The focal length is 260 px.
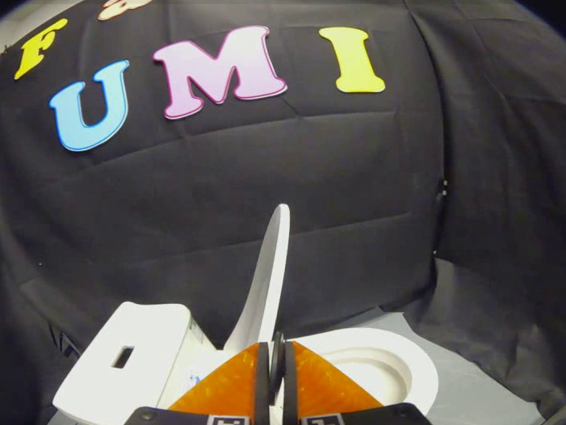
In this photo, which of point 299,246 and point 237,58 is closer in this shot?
point 237,58

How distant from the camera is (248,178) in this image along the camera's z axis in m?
0.793

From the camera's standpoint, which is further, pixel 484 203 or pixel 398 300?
pixel 398 300

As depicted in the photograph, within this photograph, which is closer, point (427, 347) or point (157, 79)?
point (157, 79)

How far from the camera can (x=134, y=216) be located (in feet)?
2.559

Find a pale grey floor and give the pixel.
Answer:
[484,412]

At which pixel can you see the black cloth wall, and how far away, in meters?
[254,174], 0.790 meters

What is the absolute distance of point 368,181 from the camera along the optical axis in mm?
835

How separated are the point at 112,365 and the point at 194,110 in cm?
78.7

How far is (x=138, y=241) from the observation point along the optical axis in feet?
2.649

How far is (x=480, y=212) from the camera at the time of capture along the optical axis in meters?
0.697

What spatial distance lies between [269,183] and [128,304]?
22.61 inches

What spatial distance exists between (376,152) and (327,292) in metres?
0.630

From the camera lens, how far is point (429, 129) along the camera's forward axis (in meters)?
0.779

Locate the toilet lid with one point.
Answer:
[267,279]

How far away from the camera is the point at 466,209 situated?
75.9cm

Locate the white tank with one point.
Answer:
(128, 372)

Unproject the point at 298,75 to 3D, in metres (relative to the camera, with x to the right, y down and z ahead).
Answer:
(0.050, -0.491, 0.700)

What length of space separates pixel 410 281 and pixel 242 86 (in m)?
1.097

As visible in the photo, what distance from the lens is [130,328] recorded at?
0.442m

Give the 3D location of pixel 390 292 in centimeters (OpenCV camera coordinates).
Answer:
(47.8, 39.2, 102.8)

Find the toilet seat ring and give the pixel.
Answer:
(399, 363)
